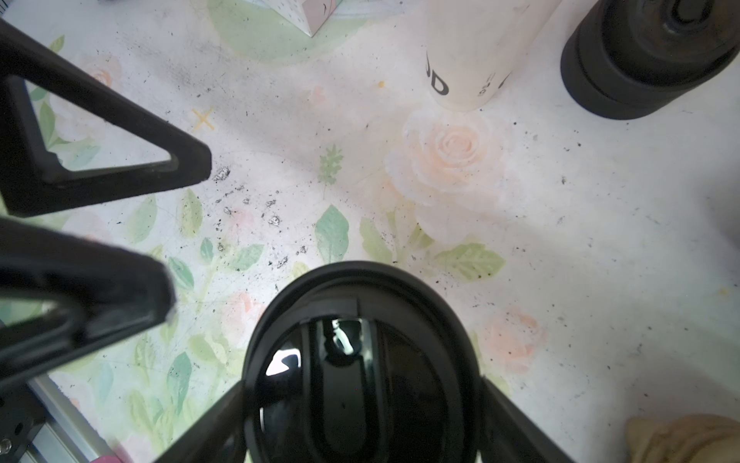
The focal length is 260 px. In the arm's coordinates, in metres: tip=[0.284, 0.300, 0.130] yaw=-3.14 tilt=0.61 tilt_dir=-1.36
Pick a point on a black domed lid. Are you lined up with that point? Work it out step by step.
Black domed lid: pixel (360, 367)
Where the gripper would land, going straight down: (364, 390)
Error right in the picture ≈ 0.000 m
Error up in the picture ≈ 0.012 m
Picture right, in the arm's axes = (cos(yaw), sin(yaw)) = (cos(-3.14), sin(-3.14)) = (-1.000, -0.002)
Picture up, in the arm's axes = (-sin(yaw), cos(yaw)) = (0.002, -1.000)
Move = error right × picture right + error up × picture up = 0.000 × (-1.000, -0.002) + 0.012 × (0.002, -1.000) = (0.000, -0.012) m
New position = tip + move = (0.284, 0.300) + (0.000, -0.012) = (0.284, 0.288) m
Distance to move = √(0.000² + (-0.012)²) = 0.012 m
Lined up (within 0.02 m)? 0.012 < 0.02, so yes
